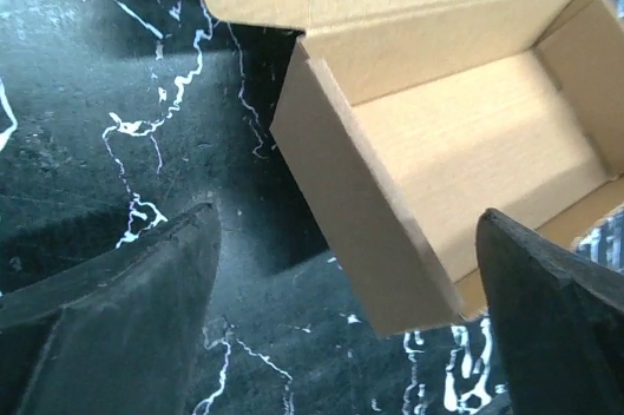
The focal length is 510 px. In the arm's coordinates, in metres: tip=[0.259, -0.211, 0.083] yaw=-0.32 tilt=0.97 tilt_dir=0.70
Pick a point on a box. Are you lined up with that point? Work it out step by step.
Box: at (475, 98)
Where the gripper would land, going straight down: (245, 188)
Offset right in the image ≈ 0.120 m
Offset up in the image ≈ 0.036 m
Image right, in the arm's axes = (cos(yaw), sin(yaw)) = (cos(-0.32), sin(-0.32)) = (0.949, -0.315)
Image up, in the arm's axes = (-sin(yaw), cos(yaw)) = (0.315, 0.949)
Move = offset right × image right + offset up × image up = 0.120 × (0.949, -0.315) + 0.036 × (0.315, 0.949) = (0.125, -0.004) m
Target = tip + move = (0.259, -0.211) + (0.125, -0.004) = (0.384, -0.215) m
Length of the move = √(0.125² + (-0.004)²) = 0.125 m
Lined up (within 0.02 m)? 0.125 ≥ 0.02, so no
